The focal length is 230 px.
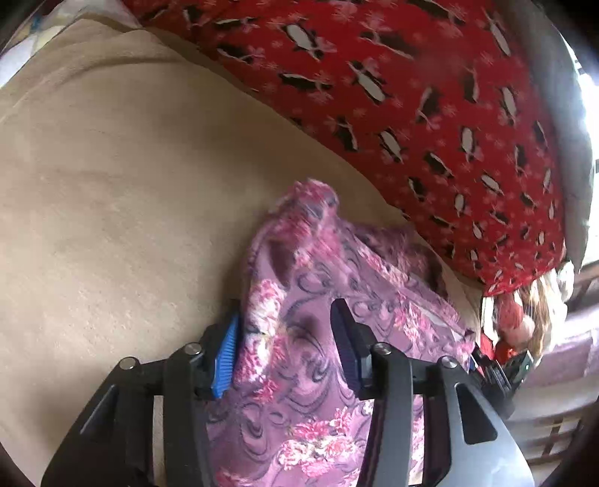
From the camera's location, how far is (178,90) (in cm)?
16.2

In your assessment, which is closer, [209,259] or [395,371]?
[395,371]

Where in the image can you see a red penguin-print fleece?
(412, 94)

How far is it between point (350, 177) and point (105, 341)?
0.29 meters

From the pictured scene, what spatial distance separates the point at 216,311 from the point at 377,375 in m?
0.10

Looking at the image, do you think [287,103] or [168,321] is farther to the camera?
[287,103]

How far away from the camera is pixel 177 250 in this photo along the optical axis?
0.448 feet

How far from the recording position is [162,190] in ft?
0.46

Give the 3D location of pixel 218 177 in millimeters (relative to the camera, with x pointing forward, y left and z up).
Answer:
(166, 55, 54)

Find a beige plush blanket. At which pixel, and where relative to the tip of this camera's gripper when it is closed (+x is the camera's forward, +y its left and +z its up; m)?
(124, 195), offset (-0.008, 0.111, 0.070)

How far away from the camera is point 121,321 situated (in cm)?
10.5

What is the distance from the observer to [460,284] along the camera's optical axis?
420 mm

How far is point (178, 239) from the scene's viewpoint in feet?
0.46

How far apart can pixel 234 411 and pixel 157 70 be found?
29.2 centimetres

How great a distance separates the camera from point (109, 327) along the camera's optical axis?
99 millimetres

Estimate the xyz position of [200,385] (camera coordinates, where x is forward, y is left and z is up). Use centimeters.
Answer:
(6.3, 3.0, -4.6)

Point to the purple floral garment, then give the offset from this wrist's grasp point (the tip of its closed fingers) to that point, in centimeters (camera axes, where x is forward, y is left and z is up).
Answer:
[318, 300], offset (1.5, -1.9, 0.1)

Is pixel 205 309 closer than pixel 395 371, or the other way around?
pixel 395 371

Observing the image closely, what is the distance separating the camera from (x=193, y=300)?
5.28 inches

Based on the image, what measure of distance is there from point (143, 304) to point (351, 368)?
0.390 ft
